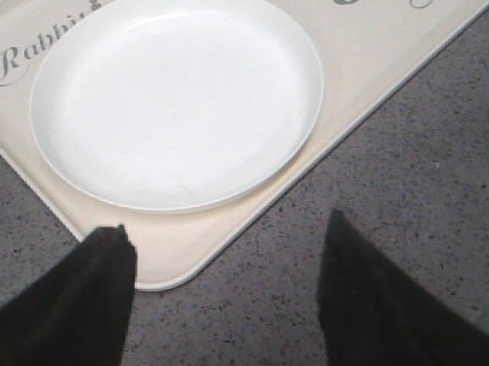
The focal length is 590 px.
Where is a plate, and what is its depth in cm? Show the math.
Position in the image: (174, 100)
Edge pixels: (31, 98), (322, 98)
Apparent size = 322 − 31 = 291 px
Real size ≈ 18.0 cm
Distance from the camera = focal length × real size / apparent size = 590 × 18.0 / 291 = 36.5 cm
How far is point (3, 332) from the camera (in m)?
0.08
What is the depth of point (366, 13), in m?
0.42
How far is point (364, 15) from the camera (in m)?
0.42
